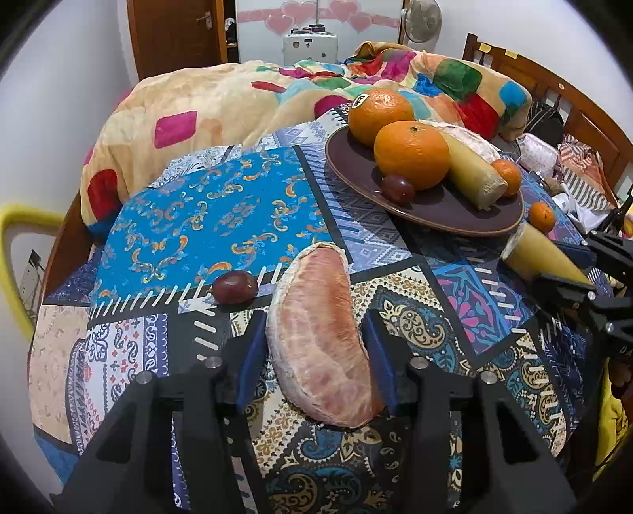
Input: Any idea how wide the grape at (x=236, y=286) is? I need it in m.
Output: About 0.018 m
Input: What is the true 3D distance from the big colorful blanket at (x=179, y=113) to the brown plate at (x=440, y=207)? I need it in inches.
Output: About 19.4 in
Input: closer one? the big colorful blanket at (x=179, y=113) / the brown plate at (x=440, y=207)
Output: The brown plate
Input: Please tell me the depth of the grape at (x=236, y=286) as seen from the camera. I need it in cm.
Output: About 12.6 cm
